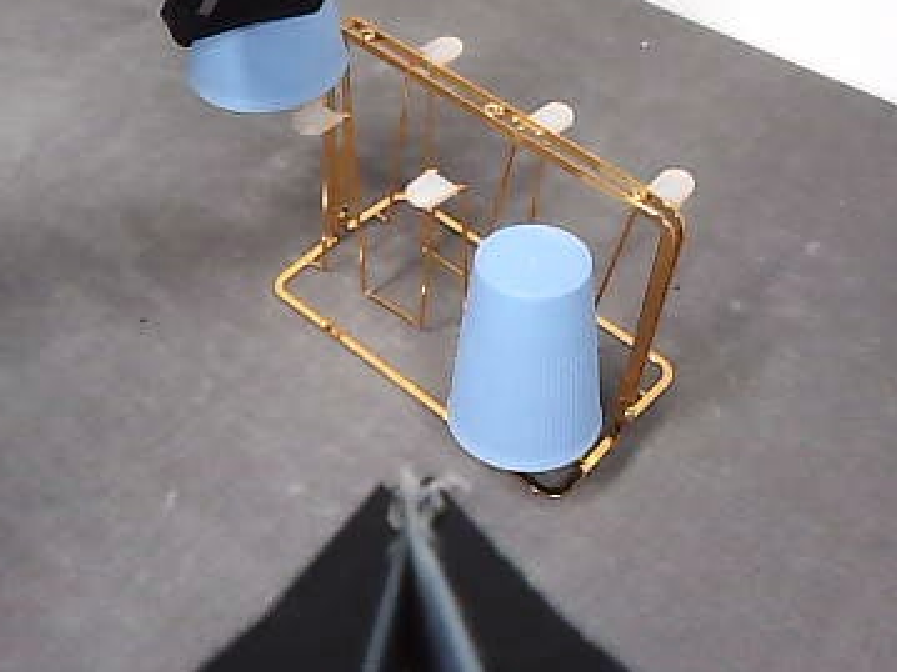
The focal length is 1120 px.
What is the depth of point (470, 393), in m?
0.56
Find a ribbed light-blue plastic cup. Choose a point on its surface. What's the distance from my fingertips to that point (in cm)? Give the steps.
Where the fingertips would meet: at (418, 510), depth ≈ 13.4 cm
Ribbed light-blue plastic cup: at (525, 385), depth ≈ 54.0 cm
Ahead = object depth - fingertip depth = 54.0 - 13.4 = 40.6 cm
Right of the fingertips ≈ 5.1 cm
Down from the fingertips ≈ 1.9 cm
Distance = sqrt(ahead^2 + right^2 + down^2) = sqrt(40.6^2 + 5.1^2 + 1.9^2) = 41.0 cm
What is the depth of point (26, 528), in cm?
58.0
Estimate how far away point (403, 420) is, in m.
0.64
